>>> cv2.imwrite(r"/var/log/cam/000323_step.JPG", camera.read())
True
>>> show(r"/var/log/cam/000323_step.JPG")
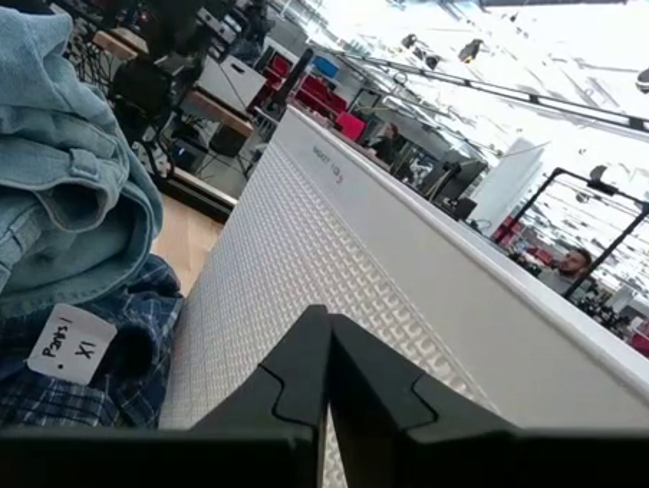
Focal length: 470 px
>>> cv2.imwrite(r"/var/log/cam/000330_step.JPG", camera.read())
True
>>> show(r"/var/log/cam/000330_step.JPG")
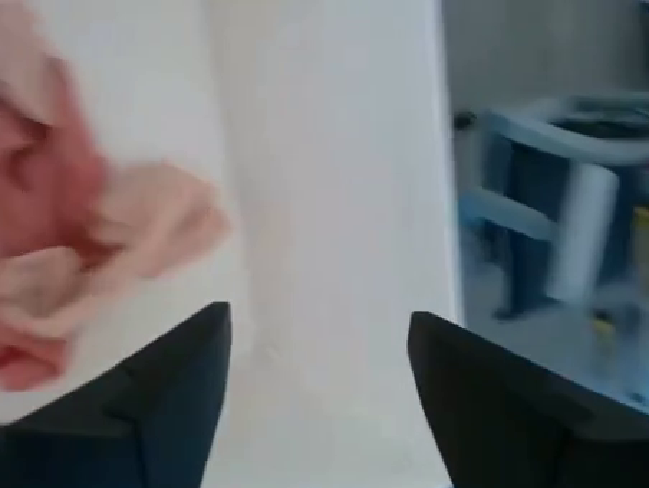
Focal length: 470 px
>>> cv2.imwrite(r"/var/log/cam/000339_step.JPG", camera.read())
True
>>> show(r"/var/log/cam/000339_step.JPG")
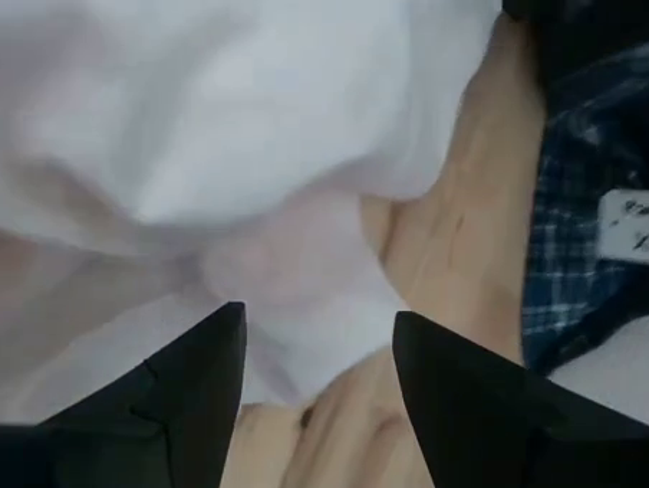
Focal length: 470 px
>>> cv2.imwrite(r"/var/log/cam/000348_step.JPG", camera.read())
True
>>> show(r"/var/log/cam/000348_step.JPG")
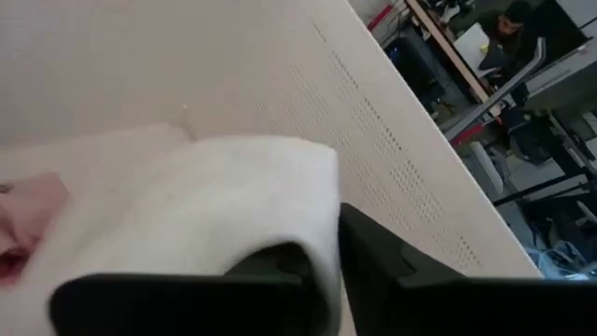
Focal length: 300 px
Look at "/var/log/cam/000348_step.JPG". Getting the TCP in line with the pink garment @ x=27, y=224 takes nineteen centimetres to the left and five centimetres down.
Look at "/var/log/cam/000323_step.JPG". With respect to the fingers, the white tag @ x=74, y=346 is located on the left.
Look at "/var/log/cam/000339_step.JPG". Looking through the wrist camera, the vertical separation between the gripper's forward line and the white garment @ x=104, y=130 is four centimetres up.
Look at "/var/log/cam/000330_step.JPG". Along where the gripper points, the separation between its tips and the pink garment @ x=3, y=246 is nineteen centimetres.
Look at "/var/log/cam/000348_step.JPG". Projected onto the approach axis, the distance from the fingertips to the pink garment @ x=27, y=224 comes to eight centimetres.
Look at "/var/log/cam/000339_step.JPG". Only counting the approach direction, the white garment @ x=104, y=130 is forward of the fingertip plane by three centimetres.
